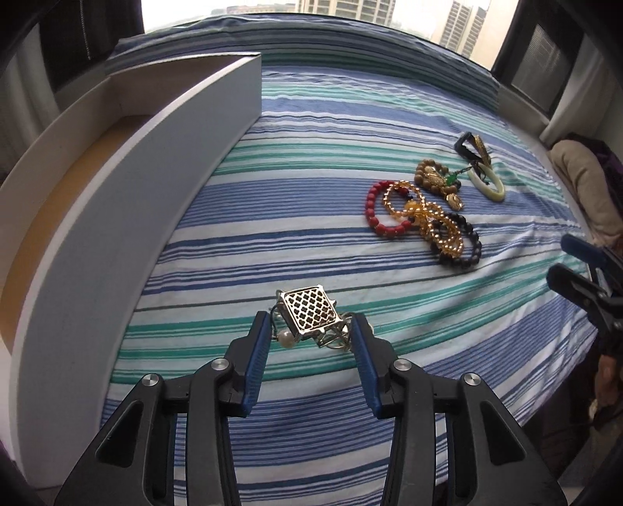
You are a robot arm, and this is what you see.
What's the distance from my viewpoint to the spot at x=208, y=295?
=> The camera is 0.176 m from the spot at x=208, y=295.
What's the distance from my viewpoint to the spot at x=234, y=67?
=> The camera is 0.184 m from the spot at x=234, y=67.
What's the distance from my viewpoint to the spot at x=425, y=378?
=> The camera is 0.066 m from the spot at x=425, y=378.
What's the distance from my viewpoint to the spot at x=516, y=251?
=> The camera is 0.233 m from the spot at x=516, y=251.
